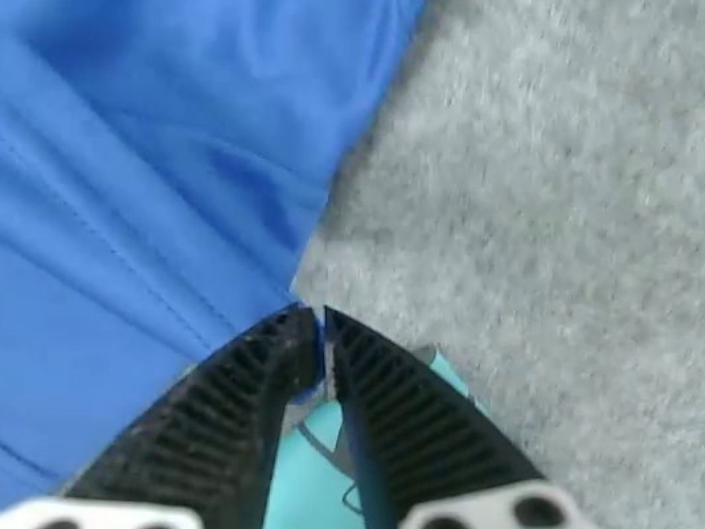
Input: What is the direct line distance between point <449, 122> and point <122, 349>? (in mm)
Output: approx. 129 mm
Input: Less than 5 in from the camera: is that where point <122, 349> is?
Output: no
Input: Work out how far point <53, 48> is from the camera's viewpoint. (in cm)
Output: approx. 16.5 cm
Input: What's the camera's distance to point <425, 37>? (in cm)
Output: approx. 19.3 cm
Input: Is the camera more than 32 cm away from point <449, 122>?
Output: no
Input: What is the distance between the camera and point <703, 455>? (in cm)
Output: approx. 26.1 cm
